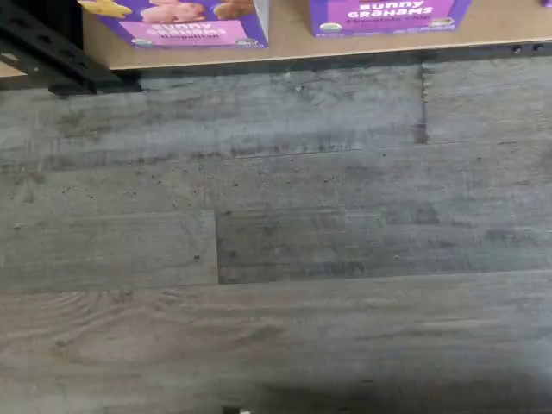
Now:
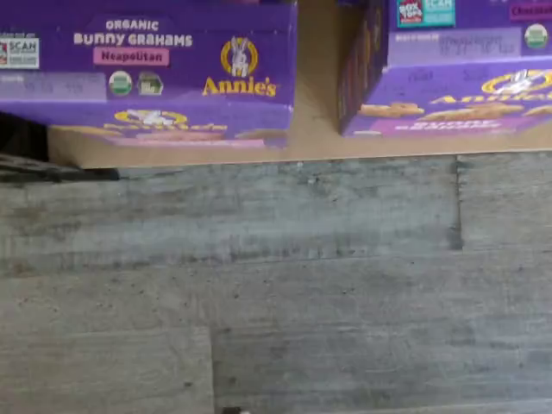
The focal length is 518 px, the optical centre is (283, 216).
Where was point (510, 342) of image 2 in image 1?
[469, 222]
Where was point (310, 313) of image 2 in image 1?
[296, 199]
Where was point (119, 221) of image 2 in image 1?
[142, 124]
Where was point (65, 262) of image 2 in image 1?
[100, 158]
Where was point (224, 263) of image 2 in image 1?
[226, 158]
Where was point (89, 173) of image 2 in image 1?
[117, 80]
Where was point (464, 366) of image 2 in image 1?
[428, 242]
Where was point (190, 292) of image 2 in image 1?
[198, 182]
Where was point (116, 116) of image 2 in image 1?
out of view
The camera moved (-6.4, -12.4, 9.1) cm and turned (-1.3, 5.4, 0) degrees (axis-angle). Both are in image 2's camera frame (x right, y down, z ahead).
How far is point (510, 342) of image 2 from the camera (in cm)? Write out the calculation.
Same point in image 1: (469, 222)
Lens distortion: small
Corrected for the turn = (469, 222) rotated by (1.3, -5.4, 0) degrees = (416, 210)
Shift in y = 210 - 342 = -132 px
Pixels from centre = 210 - 216 = -6 px
Depth = (focal length * move down - pixels from centre * move ahead) / shift = (518 * (-12.4) - (-6) * 9.1) / (-132) = (-6423.2 - (-54.6)) / (-132) = -6368.6 / (-132) = 48.2 cm
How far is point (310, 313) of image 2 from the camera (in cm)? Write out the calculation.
Same point in image 1: (296, 199)
Lens distortion: small
Corrected for the turn = (296, 199) rotated by (1.3, -5.4, 0) degrees = (247, 187)
Shift in y = 187 - 313 = -126 px
Pixels from centre = 187 - 216 = -29 px
Depth = (focal length * move down - pixels from centre * move ahead) / shift = (518 * (-12.4) - (-29) * 9.1) / (-126) = (-6423.2 - (-263.9)) / (-126) = -6159.3 / (-126) = 48.9 cm
